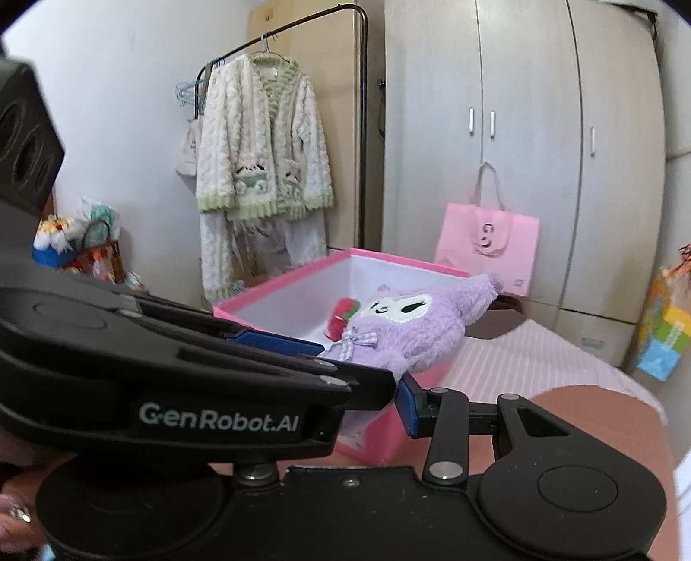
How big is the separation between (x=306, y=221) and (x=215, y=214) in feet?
1.419

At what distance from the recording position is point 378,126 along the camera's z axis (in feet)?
4.042

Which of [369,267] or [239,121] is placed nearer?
[369,267]

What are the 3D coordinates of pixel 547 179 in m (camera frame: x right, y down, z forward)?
(0.650, -0.412, 0.854)

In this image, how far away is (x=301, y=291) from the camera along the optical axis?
1.445 feet

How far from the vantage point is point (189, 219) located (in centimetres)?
151.2

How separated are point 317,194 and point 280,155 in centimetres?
21.9

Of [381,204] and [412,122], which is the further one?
[381,204]

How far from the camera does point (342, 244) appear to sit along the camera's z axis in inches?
56.51

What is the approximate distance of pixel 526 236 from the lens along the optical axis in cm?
87.1

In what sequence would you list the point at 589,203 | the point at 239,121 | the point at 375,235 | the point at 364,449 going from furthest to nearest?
the point at 375,235 → the point at 239,121 → the point at 589,203 → the point at 364,449

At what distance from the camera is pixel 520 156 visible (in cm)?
87.1

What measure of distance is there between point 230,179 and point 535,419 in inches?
42.63

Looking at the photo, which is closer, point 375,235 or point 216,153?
point 216,153

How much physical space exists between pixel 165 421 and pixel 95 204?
1506mm

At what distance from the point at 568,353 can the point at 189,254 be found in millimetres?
1696

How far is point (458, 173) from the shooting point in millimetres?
991

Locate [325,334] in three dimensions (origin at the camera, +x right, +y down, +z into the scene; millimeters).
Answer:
(-35, 44, 483)

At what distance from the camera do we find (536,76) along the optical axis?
28.56 inches

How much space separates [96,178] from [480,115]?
1.576 m

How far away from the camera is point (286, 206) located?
1173 millimetres

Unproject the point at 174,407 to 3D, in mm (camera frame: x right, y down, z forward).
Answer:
(-32, 19, 51)

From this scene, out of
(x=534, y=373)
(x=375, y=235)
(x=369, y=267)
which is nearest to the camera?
(x=534, y=373)
